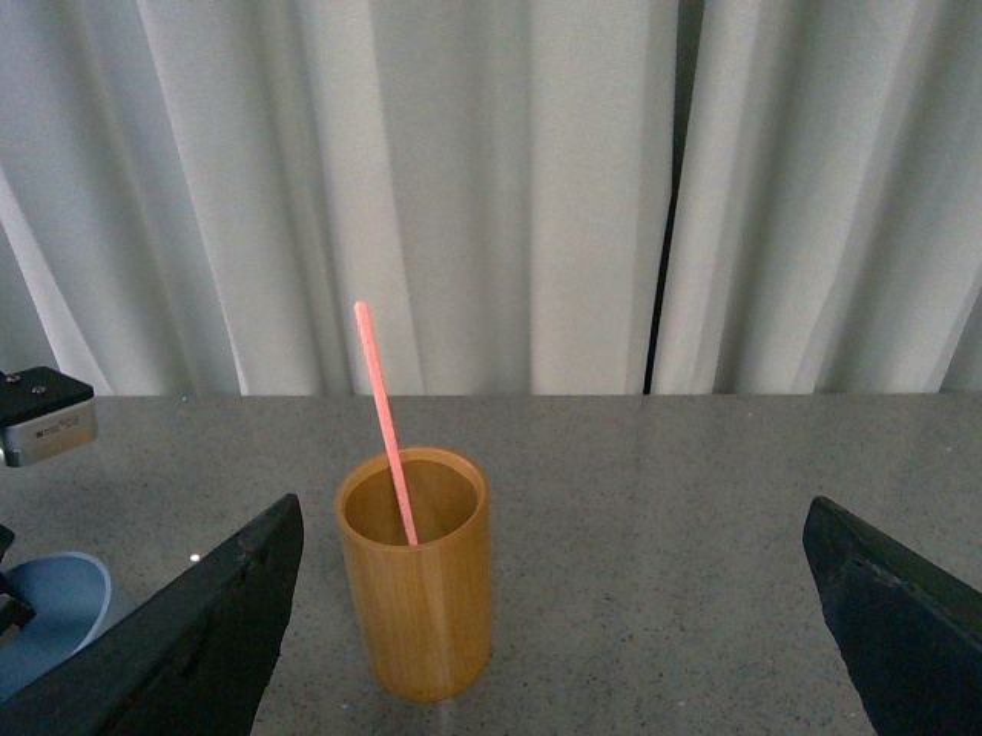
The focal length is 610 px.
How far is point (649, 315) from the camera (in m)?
0.611
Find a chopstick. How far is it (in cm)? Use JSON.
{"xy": [384, 423], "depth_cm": 34.1}
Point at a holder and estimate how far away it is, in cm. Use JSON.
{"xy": [419, 591], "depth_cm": 30.0}
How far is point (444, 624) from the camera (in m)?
0.317
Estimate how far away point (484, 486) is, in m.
0.321
